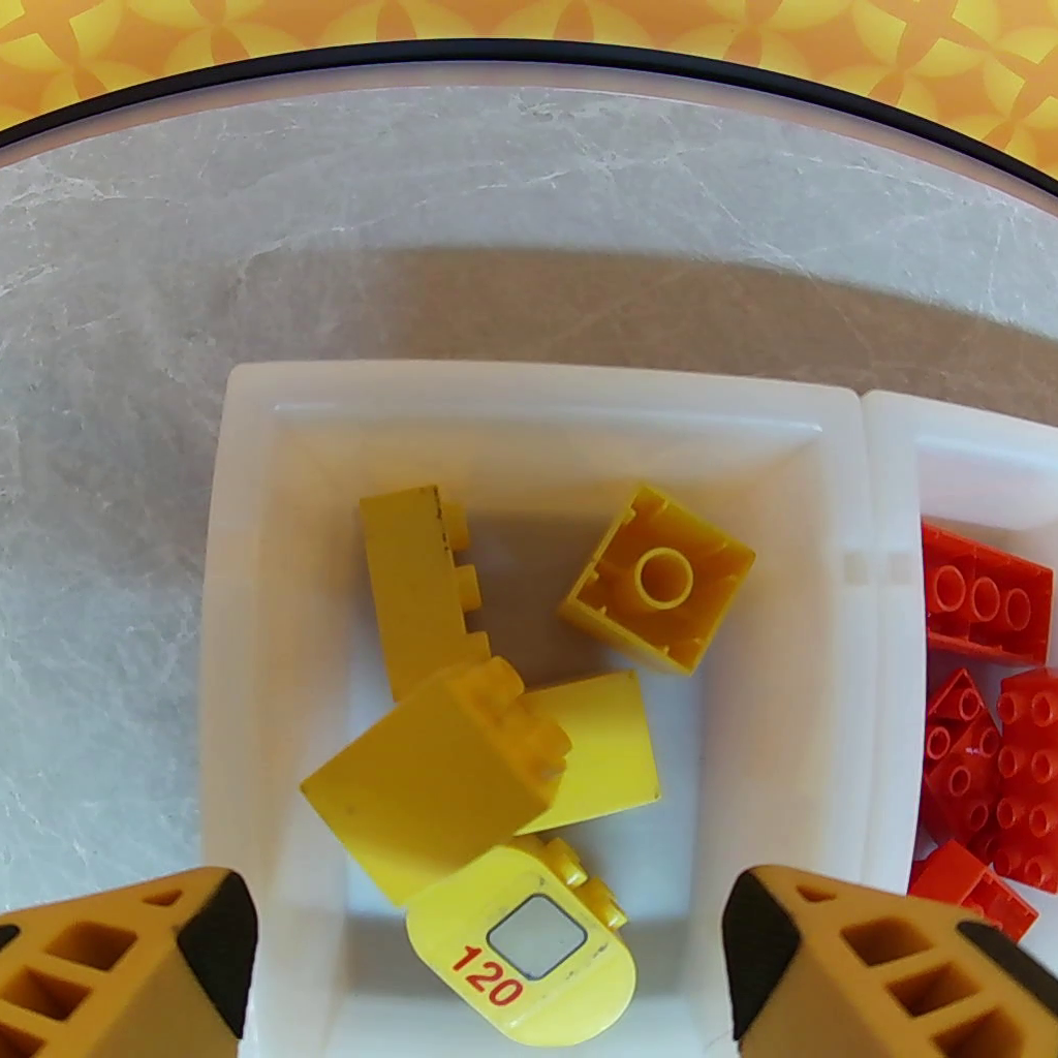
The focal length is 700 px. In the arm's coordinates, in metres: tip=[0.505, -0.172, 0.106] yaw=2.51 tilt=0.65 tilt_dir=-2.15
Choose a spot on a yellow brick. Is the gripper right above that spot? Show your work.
Yellow brick: at (427, 596)
Where the gripper would land: (442, 830)
Gap right in the picture ≈ -0.003 m
Gap up in the picture ≈ 0.047 m
Picture right, in the arm's axes = (cos(yaw), sin(yaw)) = (cos(2.51), sin(2.51)) = (-0.807, 0.590)
Picture up, in the arm's axes = (-sin(yaw), cos(yaw)) = (-0.590, -0.807)
Move = gap right * picture right + gap up * picture up = -0.003 * (-0.807, 0.590) + 0.047 * (-0.590, -0.807) = (-0.025, -0.040) m
New position = tip + move = (0.505, -0.172) + (-0.025, -0.040) = (0.480, -0.212) m
Distance to move = sqrt((-0.025)^2 + (-0.040)^2) = 0.047 m
Lined up (within 0.02 m)? 0.047 >= 0.02, so no
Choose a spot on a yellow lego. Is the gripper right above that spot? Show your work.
Yellow lego: at (656, 589)
Where the gripper would land: (442, 830)
Gap right in the picture ≈ 0.047 m
Gap up in the picture ≈ 0.047 m
Picture right, in the arm's axes = (cos(yaw), sin(yaw)) = (cos(2.51), sin(2.51)) = (-0.807, 0.590)
Picture up, in the arm's axes = (-sin(yaw), cos(yaw)) = (-0.590, -0.807)
Move = gap right * picture right + gap up * picture up = 0.047 * (-0.807, 0.590) + 0.047 * (-0.590, -0.807) = (-0.066, -0.010) m
New position = tip + move = (0.505, -0.172) + (-0.066, -0.010) = (0.439, -0.182) m
Distance to move = sqrt((-0.066)^2 + (-0.010)^2) = 0.067 m
Lined up (within 0.02 m)? 0.067 >= 0.02, so no
